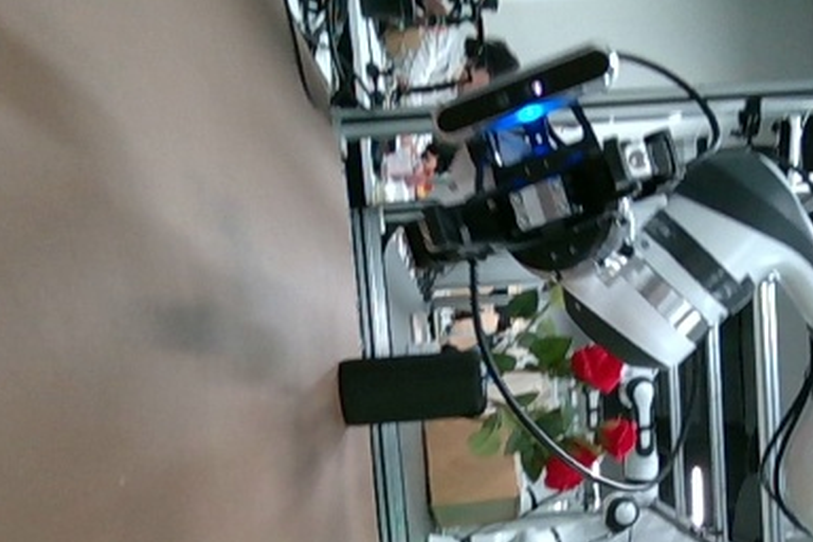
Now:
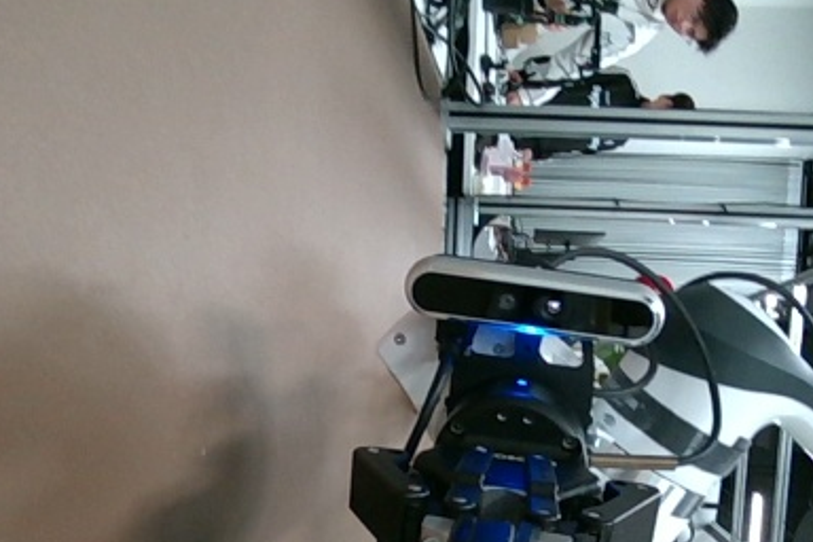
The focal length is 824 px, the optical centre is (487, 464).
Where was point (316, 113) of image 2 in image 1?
[200, 123]
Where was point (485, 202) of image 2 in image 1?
[390, 209]
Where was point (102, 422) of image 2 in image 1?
[2, 456]
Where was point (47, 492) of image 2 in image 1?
out of view
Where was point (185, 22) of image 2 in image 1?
[41, 28]
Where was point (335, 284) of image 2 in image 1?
[244, 299]
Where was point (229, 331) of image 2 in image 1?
[134, 352]
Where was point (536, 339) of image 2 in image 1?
moved
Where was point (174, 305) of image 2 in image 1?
[69, 328]
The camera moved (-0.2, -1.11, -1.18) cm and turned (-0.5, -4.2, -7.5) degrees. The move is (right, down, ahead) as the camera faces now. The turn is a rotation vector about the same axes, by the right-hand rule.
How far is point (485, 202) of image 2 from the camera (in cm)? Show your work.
In image 1: (390, 209)
Lens distortion: small
Corrected for the turn = (390, 209) rotated by (0.5, 4.2, 7.5) degrees = (485, 196)
Disparity in y = 196 − 202 = -6 px, too small to triangulate
Estimated depth ≈ 198.5 cm
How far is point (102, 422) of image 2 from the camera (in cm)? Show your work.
In image 1: (2, 456)
Lens distortion: small
Corrected for the turn = (2, 456) rotated by (0.5, 4.2, 7.5) degrees = (85, 392)
Disparity in y = 392 − 422 = -30 px
Pixels from centre = 392 − 464 = -72 px
Depth = (focal length × move down − pixels from centre × move ahead) / disparity = (824 × (-1.11) − (-72) × (-1.18)) / (-30) = (-914.64 − 84.96) / (-30) = -999.6 / (-30) = 33.3 cm
